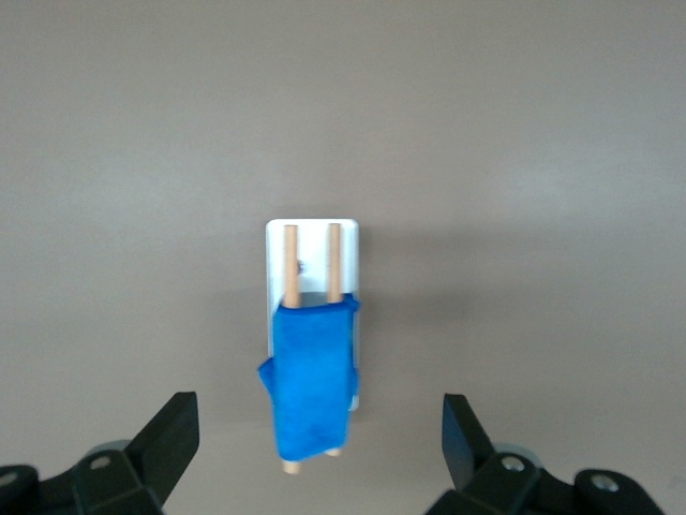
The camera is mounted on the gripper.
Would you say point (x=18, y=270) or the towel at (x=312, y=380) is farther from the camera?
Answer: point (x=18, y=270)
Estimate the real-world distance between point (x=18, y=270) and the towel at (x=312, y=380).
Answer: 383 mm
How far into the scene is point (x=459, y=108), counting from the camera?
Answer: 503 mm
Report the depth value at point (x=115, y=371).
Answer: 508 mm
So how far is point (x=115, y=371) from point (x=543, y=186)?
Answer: 580 mm
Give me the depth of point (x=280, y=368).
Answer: 393 mm
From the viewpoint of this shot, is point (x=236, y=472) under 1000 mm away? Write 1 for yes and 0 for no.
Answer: 1
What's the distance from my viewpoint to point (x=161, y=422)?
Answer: 128 mm
